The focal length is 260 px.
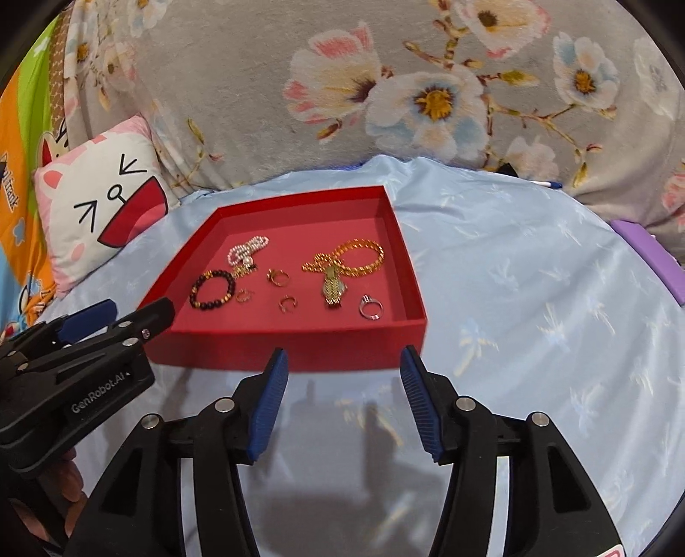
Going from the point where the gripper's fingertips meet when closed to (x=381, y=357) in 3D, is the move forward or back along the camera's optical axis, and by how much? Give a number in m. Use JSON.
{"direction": "forward", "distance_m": 0.042}

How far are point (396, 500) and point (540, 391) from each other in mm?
127

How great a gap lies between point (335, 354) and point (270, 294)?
0.394ft

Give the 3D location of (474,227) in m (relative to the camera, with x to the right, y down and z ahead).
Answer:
(0.170, -0.079, 0.310)

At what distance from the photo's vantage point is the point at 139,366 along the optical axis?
3.13 inches

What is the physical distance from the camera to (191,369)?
0.637ft

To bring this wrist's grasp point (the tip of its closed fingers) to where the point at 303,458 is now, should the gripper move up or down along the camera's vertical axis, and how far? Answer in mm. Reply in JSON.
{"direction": "down", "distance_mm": 68}

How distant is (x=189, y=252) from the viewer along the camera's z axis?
0.913 feet

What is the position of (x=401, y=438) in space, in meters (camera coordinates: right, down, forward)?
(0.036, 0.093, 0.143)

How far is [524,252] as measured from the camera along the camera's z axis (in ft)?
0.872

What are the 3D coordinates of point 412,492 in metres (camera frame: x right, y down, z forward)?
(0.039, 0.116, 0.114)

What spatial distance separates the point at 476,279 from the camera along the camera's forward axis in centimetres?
24.5

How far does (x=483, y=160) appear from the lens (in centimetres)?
41.6

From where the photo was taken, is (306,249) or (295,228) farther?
(295,228)

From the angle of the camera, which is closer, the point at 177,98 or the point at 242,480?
the point at 242,480

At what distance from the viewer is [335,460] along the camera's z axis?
5.35 inches

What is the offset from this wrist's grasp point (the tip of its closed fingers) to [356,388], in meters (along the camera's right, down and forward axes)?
(0.008, 0.033, 0.046)

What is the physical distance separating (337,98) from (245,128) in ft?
0.634

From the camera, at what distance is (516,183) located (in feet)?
1.173

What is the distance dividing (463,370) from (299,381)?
4.73 inches

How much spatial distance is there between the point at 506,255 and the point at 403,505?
0.273 metres

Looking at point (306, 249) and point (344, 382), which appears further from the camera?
point (306, 249)

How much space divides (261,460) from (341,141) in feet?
1.619

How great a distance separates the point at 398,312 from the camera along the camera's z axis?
0.224 meters

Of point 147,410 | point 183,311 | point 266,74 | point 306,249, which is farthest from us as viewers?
point 266,74

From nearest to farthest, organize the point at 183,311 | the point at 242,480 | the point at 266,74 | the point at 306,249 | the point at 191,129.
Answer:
the point at 242,480 < the point at 183,311 < the point at 306,249 < the point at 266,74 < the point at 191,129

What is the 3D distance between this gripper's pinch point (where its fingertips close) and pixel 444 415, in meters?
0.065
